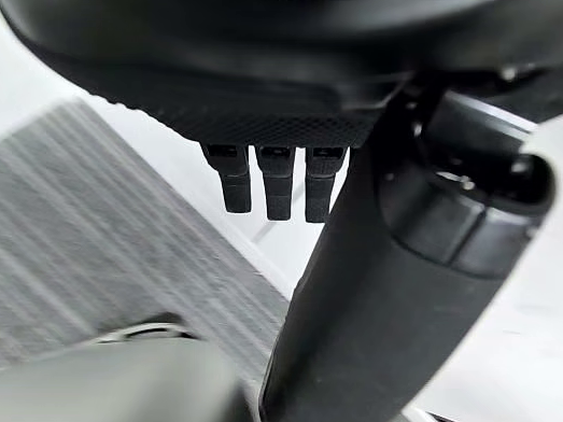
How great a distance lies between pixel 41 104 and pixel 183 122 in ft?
2.132

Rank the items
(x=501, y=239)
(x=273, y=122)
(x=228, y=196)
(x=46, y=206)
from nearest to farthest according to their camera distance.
(x=501, y=239)
(x=273, y=122)
(x=228, y=196)
(x=46, y=206)

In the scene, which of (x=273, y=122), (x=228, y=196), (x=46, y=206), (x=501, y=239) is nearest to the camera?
(x=501, y=239)

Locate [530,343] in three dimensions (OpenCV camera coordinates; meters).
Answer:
(0.204, 0.109, 0.241)

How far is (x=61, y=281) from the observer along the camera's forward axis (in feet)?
1.747

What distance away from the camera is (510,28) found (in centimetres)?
4.2

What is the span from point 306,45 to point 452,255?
34mm

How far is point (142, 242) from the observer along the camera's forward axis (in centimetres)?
58.0

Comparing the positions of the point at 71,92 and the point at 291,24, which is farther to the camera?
the point at 71,92

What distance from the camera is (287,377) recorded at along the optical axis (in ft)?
0.197

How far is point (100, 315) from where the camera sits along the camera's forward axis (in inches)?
20.92

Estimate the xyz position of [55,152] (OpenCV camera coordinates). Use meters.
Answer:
(-0.386, -0.098, 0.588)

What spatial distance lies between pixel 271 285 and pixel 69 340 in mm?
338

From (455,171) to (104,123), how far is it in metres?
0.694

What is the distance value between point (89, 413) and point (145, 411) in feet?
0.075

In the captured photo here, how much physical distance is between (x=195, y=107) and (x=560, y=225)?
0.199m

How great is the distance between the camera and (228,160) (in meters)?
0.123

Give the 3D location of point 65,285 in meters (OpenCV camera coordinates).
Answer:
(-0.348, 0.122, 0.532)

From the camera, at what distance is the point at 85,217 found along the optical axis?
0.569 metres

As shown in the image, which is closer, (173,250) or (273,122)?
(273,122)

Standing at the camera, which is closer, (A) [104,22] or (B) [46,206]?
(A) [104,22]

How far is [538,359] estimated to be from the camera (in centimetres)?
24.5

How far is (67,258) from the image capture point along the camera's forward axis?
1.784ft
